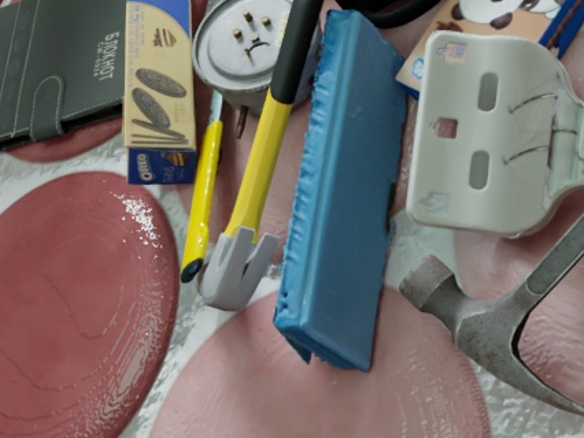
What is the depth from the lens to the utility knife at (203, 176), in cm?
95.0
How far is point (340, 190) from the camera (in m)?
0.82
